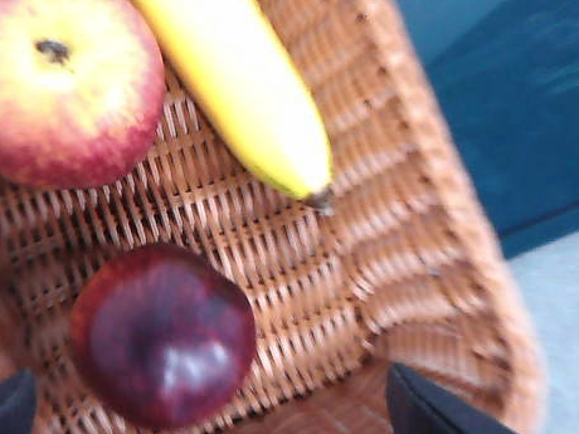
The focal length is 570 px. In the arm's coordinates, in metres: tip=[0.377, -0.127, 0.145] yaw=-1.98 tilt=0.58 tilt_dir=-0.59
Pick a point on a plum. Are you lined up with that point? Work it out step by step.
Plum: pixel (163, 335)
Spot straight below the gripper: (198, 379)
Offset right in the picture ≈ -0.011 m
Offset up in the picture ≈ 0.013 m
Picture right, in the arm's axes = (cos(yaw), sin(yaw)) = (cos(-1.98), sin(-1.98)) = (-0.398, -0.917)
Picture up, in the arm's axes = (-sin(yaw), cos(yaw)) = (0.917, -0.398)
Move = offset right * picture right + offset up * picture up = -0.011 * (-0.398, -0.917) + 0.013 * (0.917, -0.398) = (0.016, 0.005) m
Target = tip + move = (0.377, -0.127) + (0.016, 0.005) = (0.393, -0.122) m
Length of the move = sqrt(0.016^2 + 0.005^2) = 0.017 m
Lined up (within 0.02 m)? 0.017 < 0.02, so yes
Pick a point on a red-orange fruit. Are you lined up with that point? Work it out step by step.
Red-orange fruit: pixel (54, 77)
Spot straight below the gripper: (198, 379)
Offset right in the picture ≈ -0.044 m
Offset up in the picture ≈ 0.089 m
Picture right, in the arm's axes = (cos(yaw), sin(yaw)) = (cos(-1.98), sin(-1.98)) = (-0.398, -0.917)
Picture up, in the arm's axes = (-sin(yaw), cos(yaw)) = (0.917, -0.398)
Move = offset right * picture right + offset up * picture up = -0.044 * (-0.398, -0.917) + 0.089 * (0.917, -0.398) = (0.099, 0.005) m
Target = tip + move = (0.377, -0.127) + (0.099, 0.005) = (0.476, -0.122) m
Length of the move = sqrt(0.099^2 + 0.005^2) = 0.099 m
Lined up (within 0.02 m)? 0.099 >= 0.02, so no
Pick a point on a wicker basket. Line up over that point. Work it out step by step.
Wicker basket: pixel (393, 296)
Spot straight below the gripper: (198, 379)
Offset right in the picture ≈ 0.081 m
Offset up in the picture ≈ 0.031 m
Picture right, in the arm's axes = (cos(yaw), sin(yaw)) = (cos(-1.98), sin(-1.98)) = (-0.398, -0.917)
Picture up, in the arm's axes = (-sin(yaw), cos(yaw)) = (0.917, -0.398)
Move = offset right * picture right + offset up * picture up = 0.081 * (-0.398, -0.917) + 0.031 * (0.917, -0.398) = (-0.004, -0.087) m
Target = tip + move = (0.377, -0.127) + (-0.004, -0.087) = (0.373, -0.214) m
Length of the move = sqrt((-0.004)^2 + (-0.087)^2) = 0.087 m
Lined up before moving (within 0.02 m)? 0.087 >= 0.02, so no
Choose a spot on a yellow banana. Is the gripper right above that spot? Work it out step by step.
Yellow banana: pixel (223, 57)
Spot straight below the gripper: (198, 379)
Offset right in the picture ≈ 0.011 m
Offset up in the picture ≈ 0.114 m
Picture right, in the arm's axes = (cos(yaw), sin(yaw)) = (cos(-1.98), sin(-1.98)) = (-0.398, -0.917)
Picture up, in the arm's axes = (-sin(yaw), cos(yaw)) = (0.917, -0.398)
Move = offset right * picture right + offset up * picture up = 0.011 * (-0.398, -0.917) + 0.114 * (0.917, -0.398) = (0.100, -0.055) m
Target = tip + move = (0.377, -0.127) + (0.100, -0.055) = (0.477, -0.182) m
Length of the move = sqrt(0.100^2 + (-0.055)^2) = 0.114 m
Lined up (within 0.02 m)? 0.114 >= 0.02, so no
